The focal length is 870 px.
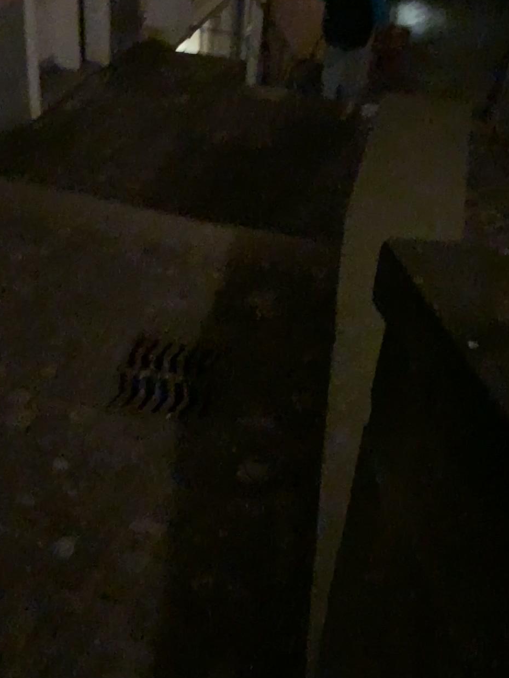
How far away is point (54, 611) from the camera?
2.33m

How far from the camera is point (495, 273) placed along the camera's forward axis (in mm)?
1076

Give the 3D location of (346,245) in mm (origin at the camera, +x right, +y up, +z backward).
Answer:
(372, 378, -3530)

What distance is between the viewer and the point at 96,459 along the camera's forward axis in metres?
2.88

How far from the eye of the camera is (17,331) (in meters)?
3.41

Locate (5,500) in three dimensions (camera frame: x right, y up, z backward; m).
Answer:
(-0.77, -0.50, -2.67)

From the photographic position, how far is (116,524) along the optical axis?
2629 millimetres

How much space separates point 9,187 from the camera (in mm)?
4381

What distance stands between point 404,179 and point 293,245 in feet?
1.98

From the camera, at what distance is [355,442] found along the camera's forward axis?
264 cm

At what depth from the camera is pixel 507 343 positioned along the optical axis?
961mm

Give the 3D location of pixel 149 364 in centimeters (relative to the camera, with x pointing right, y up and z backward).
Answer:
(-40, -10, -335)

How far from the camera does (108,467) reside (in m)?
2.85
